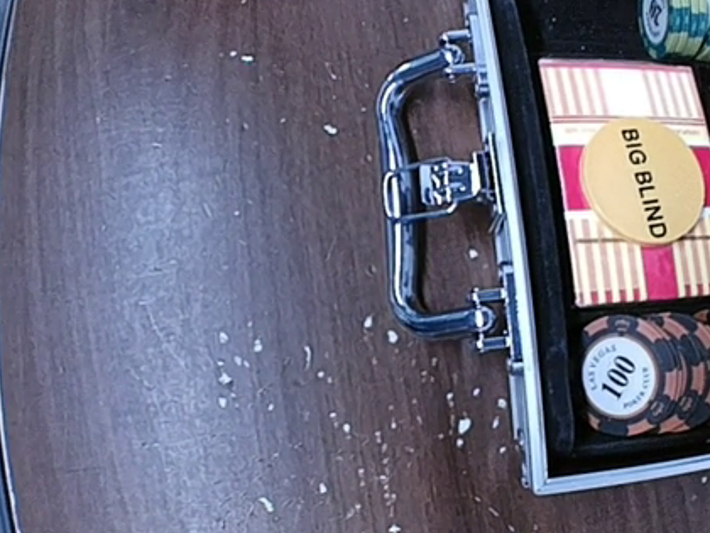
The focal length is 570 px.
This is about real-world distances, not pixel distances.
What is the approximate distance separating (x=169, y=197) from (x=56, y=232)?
5.4 centimetres

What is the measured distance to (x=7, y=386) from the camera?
0.679ft

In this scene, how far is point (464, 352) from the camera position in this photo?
0.199 m

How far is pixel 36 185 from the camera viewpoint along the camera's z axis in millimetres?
225

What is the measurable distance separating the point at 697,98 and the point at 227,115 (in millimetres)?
186

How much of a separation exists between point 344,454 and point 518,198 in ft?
0.344

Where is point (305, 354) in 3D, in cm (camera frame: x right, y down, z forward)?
(-1.8, 3.1, 20.2)

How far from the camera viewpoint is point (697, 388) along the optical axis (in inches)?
6.05

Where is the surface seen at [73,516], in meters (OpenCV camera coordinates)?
(-0.113, 0.097, 0.194)

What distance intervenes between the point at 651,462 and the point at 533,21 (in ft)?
0.577

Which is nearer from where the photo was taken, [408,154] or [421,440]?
[421,440]

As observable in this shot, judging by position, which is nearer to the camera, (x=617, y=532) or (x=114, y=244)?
(x=617, y=532)

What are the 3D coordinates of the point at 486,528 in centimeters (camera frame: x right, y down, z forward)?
(4.6, 9.3, 18.5)

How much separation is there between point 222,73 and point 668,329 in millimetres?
197

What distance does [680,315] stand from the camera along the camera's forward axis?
0.545 feet

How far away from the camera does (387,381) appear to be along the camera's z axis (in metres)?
0.198

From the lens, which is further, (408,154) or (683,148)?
(408,154)

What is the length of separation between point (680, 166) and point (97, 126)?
0.764 ft

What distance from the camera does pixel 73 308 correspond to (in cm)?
21.2

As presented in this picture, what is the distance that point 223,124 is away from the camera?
8.80 inches

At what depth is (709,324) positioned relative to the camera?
16.4 centimetres
